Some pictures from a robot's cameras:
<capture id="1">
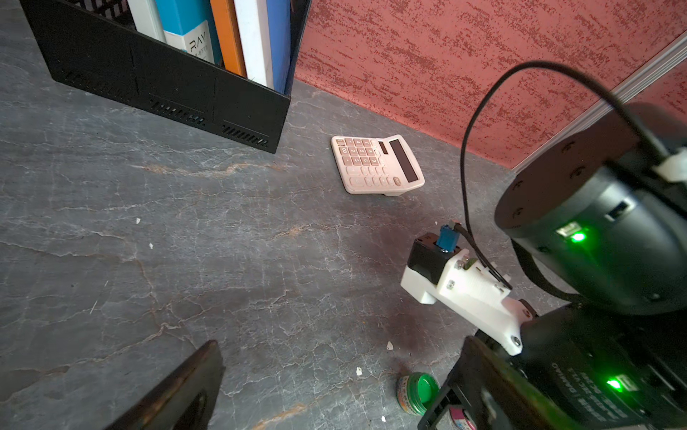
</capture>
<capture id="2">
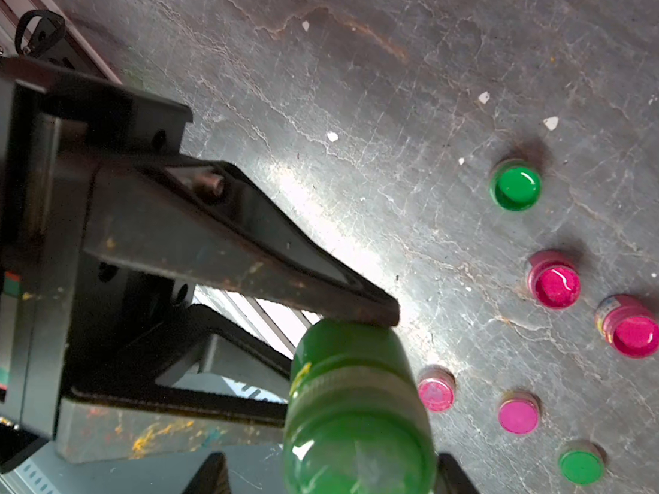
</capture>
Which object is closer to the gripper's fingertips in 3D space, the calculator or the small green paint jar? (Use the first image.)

the small green paint jar

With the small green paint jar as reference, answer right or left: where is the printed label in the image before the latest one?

left

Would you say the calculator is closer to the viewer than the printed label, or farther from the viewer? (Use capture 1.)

farther

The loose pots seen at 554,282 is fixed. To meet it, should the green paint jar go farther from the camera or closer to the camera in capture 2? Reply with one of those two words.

farther

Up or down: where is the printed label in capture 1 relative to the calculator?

up

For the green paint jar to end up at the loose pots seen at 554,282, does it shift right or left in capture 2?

right

